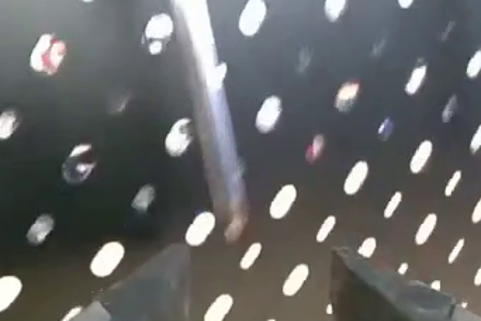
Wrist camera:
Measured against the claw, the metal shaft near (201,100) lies left.
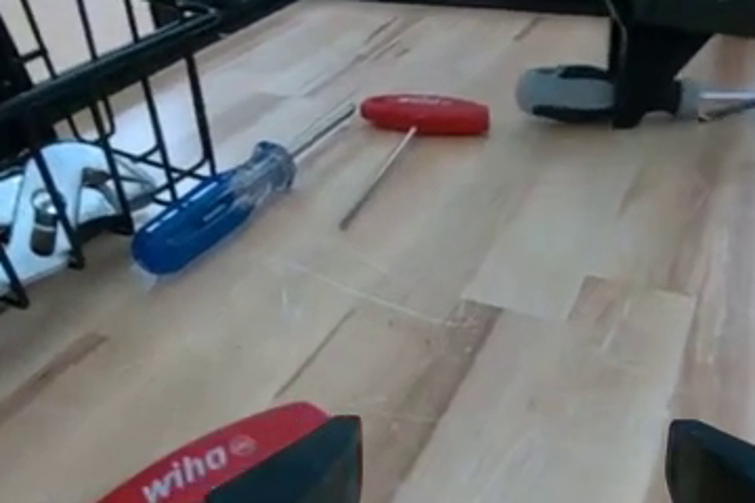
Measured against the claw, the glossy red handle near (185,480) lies left.
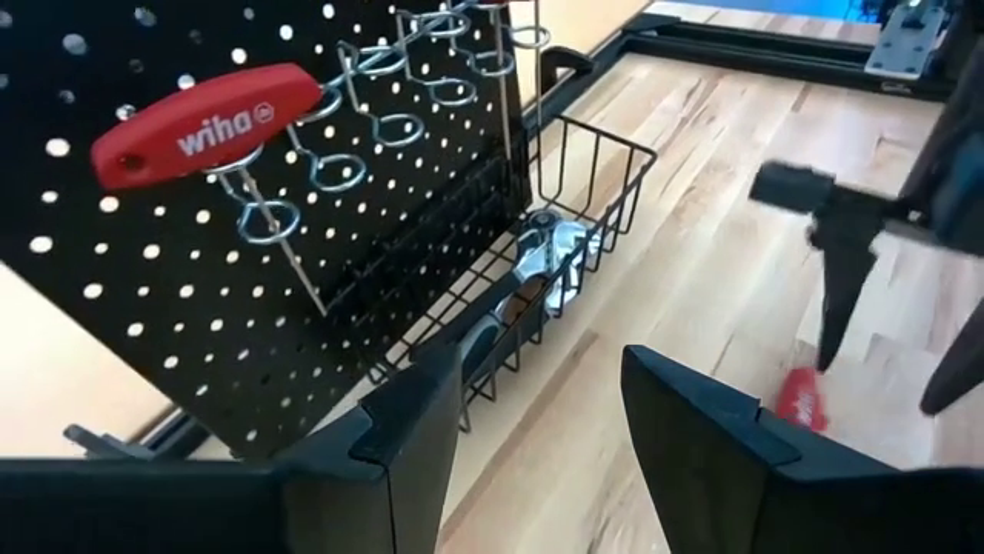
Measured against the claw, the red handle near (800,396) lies right.
